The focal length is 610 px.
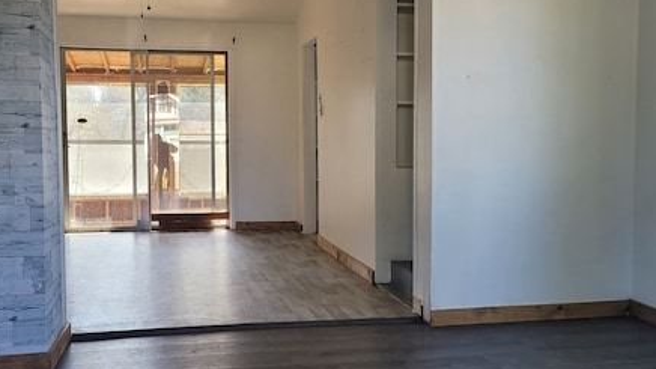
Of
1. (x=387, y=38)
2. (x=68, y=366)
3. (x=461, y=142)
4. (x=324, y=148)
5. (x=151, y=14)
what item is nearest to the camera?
(x=68, y=366)

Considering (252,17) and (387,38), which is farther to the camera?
(252,17)

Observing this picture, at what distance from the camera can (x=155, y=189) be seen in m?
7.79

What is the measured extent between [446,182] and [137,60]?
529 cm

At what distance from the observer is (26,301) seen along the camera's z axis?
108 inches

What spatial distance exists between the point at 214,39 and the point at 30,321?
5499 millimetres

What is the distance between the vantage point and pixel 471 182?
3.62 metres

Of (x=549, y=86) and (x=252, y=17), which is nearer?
(x=549, y=86)

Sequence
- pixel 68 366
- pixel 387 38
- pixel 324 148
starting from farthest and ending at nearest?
pixel 324 148 → pixel 387 38 → pixel 68 366

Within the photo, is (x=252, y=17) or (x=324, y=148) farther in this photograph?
(x=252, y=17)

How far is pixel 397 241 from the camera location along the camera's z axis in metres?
4.72

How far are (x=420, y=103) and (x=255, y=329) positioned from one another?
164 cm

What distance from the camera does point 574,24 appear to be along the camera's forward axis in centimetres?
370

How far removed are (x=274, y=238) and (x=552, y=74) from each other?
4.06 m

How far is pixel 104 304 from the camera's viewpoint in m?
3.90

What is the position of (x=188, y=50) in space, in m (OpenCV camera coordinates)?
(-1.76, -1.69, 7.67)

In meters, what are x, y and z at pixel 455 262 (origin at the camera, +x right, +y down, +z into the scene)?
(0.75, 0.46, 3.62)

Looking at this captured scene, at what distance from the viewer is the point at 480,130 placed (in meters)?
3.61

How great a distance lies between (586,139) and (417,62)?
113 centimetres

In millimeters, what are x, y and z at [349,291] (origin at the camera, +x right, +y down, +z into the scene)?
(155, 770, 4394)

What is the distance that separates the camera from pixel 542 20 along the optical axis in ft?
12.0

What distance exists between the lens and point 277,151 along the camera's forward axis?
792cm

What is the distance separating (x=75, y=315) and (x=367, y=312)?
1787 millimetres
